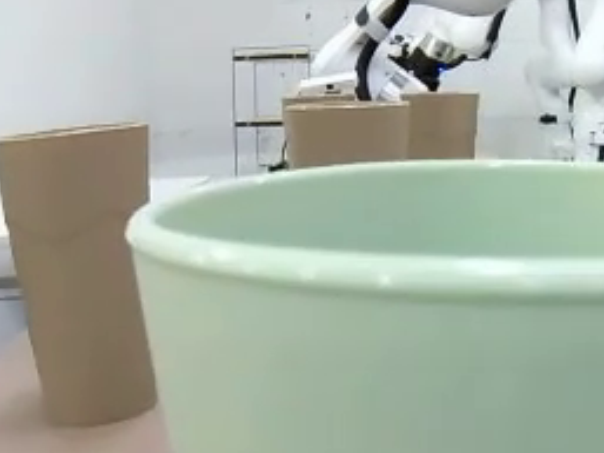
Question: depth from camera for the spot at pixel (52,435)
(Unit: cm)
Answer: About 44.4 cm.

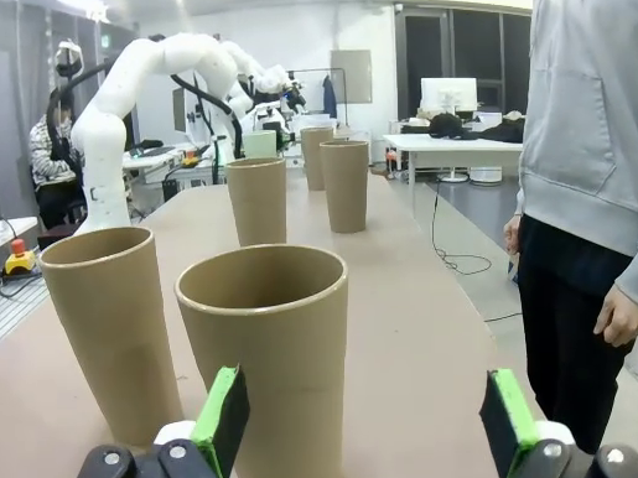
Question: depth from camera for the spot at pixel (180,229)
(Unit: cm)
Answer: About 91.2 cm.

